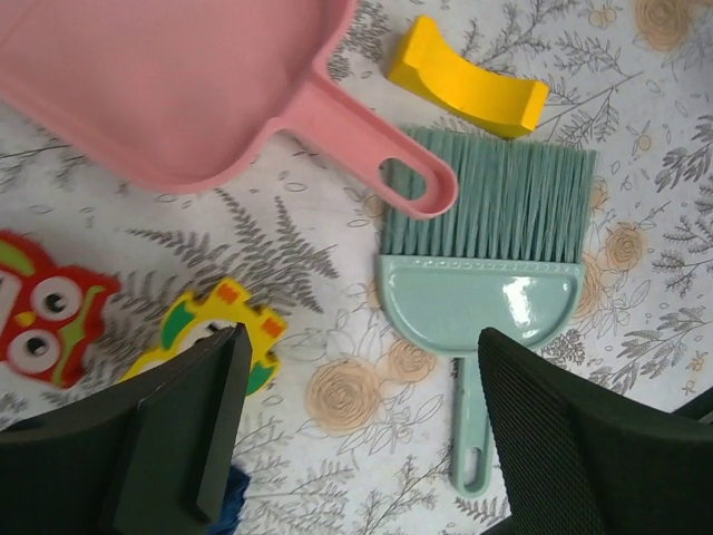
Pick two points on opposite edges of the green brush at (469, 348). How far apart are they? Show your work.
Physical size ≈ 18.8 cm
Edges: (451, 480), (498, 139)
Apparent size = sqrt((498 - 451)^2 + (480 - 139)^2) = 344 px
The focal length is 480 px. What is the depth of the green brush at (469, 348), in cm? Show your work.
Depth = focal length * physical size / apparent size = 480 * 18.8 / 344 = 26.2 cm
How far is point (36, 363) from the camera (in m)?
0.19
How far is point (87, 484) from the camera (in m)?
0.07
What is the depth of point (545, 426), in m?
0.09
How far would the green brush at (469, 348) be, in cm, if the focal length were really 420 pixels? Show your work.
Depth = focal length * physical size / apparent size = 420 * 18.8 / 344 = 23.0 cm
